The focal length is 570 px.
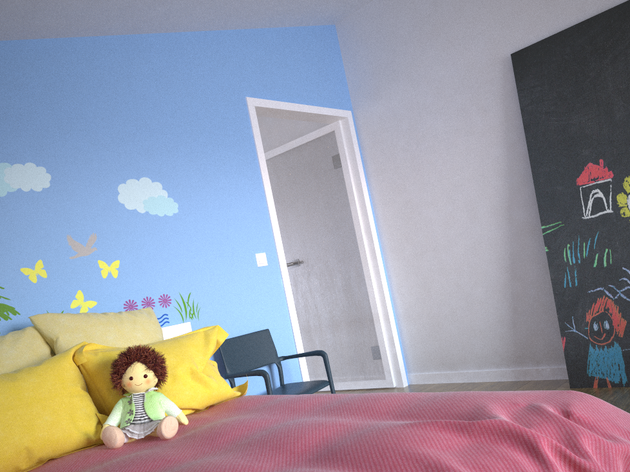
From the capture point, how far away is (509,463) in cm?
112

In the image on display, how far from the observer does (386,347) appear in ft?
13.9

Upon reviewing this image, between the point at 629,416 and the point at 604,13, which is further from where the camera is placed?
the point at 604,13

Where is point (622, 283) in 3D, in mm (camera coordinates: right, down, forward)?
(1648, 252, 3035)

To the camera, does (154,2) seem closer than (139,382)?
No

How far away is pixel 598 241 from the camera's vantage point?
3132mm

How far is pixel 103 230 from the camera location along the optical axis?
111 inches

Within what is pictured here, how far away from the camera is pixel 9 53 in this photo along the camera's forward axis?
2.69 m

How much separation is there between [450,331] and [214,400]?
7.31 ft

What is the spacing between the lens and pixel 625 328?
9.89 ft

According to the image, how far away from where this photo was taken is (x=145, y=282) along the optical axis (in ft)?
9.56

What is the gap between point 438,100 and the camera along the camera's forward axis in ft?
12.9

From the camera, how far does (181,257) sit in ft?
10.2

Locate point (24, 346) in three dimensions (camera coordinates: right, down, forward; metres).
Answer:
(-1.12, 0.43, 2.18)

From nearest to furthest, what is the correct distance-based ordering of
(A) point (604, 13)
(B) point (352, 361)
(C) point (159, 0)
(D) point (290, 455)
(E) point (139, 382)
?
(D) point (290, 455) → (E) point (139, 382) → (C) point (159, 0) → (A) point (604, 13) → (B) point (352, 361)

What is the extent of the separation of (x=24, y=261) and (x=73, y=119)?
754 millimetres

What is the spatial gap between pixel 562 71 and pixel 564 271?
1146 mm

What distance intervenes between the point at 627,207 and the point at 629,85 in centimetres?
64

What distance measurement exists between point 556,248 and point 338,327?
185cm

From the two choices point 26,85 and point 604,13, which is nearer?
point 26,85

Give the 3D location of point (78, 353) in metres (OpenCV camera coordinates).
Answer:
(-0.85, 0.42, 2.03)

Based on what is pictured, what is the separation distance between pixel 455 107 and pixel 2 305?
2.92 meters

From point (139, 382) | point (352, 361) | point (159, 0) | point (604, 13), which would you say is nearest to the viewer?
point (139, 382)
